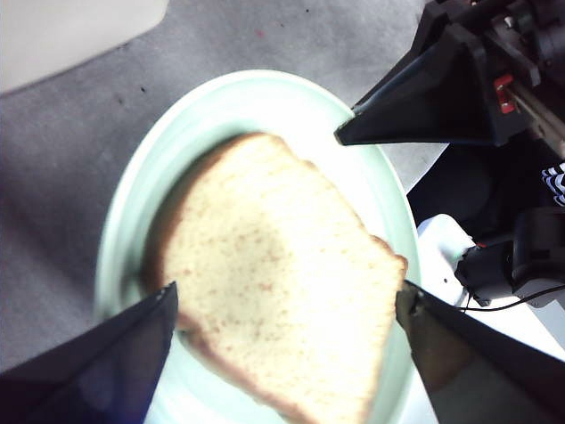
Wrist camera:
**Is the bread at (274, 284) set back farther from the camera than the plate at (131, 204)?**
Yep

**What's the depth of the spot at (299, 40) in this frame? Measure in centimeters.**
48.4 cm

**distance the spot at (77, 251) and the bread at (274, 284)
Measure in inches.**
8.1 in

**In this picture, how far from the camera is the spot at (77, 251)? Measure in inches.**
12.1 in

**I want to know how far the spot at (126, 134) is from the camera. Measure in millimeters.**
350 mm

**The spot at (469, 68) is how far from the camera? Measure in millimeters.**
188 mm

